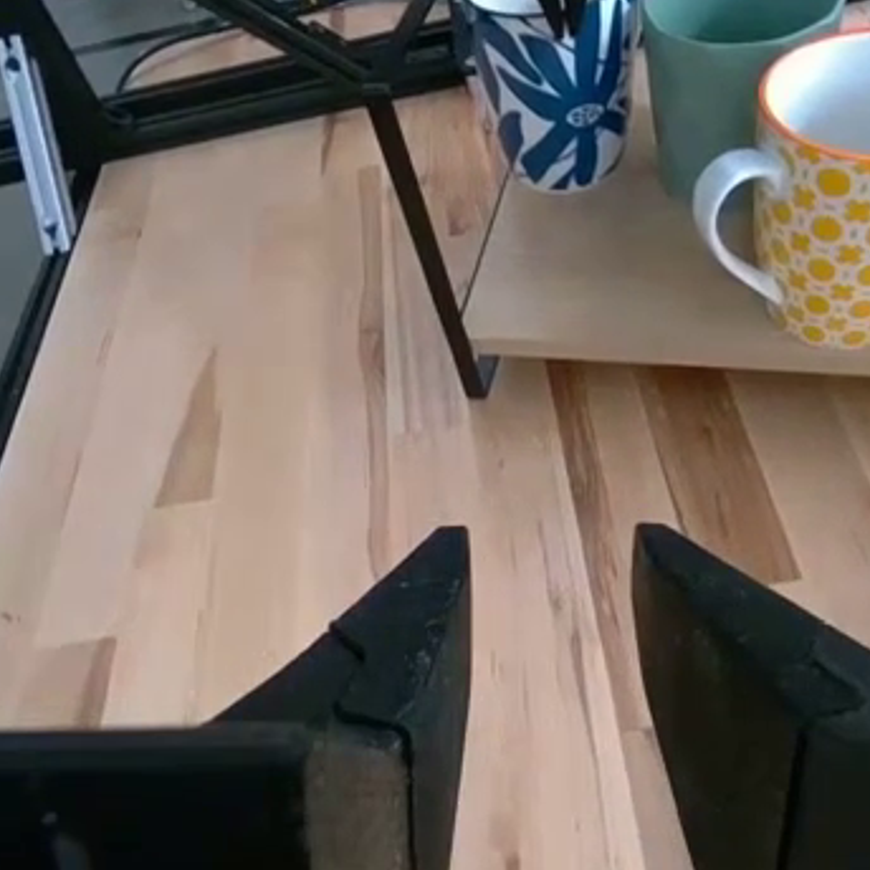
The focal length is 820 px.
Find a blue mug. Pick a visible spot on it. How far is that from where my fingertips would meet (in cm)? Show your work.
Where the fingertips would meet: pixel (561, 559), depth ~ 10.9 cm
Blue mug: pixel (552, 79), depth ~ 39.7 cm
Forward = object depth - fingertip depth = 39.7 - 10.9 = 28.8 cm
Right of the fingertips ~ 2.4 cm
Down from the fingertips ~ -18.4 cm
Distance = sqrt(forward**2 + right**2 + down**2) = sqrt(28.8**2 + 2.4**2 + (-18.4)**2) = 34.3 cm
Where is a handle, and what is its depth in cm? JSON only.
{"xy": [744, 165], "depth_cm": 29.9}
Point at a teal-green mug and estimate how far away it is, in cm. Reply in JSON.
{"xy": [732, 11], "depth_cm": 40.3}
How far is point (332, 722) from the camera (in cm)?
5.9
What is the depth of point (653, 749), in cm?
31.2
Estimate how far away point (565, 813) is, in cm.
30.3
